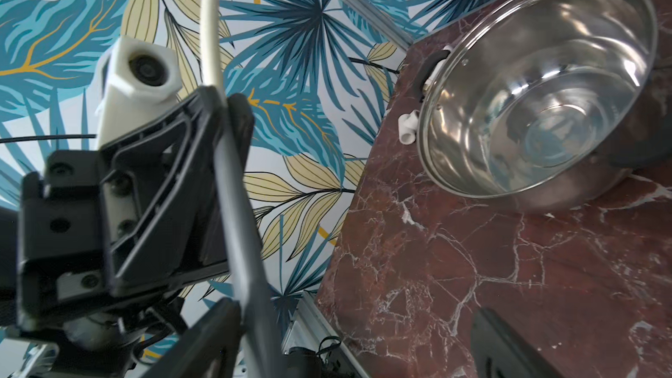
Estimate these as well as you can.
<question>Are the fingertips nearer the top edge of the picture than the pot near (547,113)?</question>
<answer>No.</answer>
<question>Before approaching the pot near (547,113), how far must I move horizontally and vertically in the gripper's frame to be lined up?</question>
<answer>Go 0.265m to the right and 0.036m down.</answer>
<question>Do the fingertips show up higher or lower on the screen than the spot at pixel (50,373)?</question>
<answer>In the photo, the fingertips appear higher than the spot at pixel (50,373).</answer>
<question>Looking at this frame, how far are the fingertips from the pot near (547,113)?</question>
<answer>The pot near (547,113) is 0.419m away.</answer>
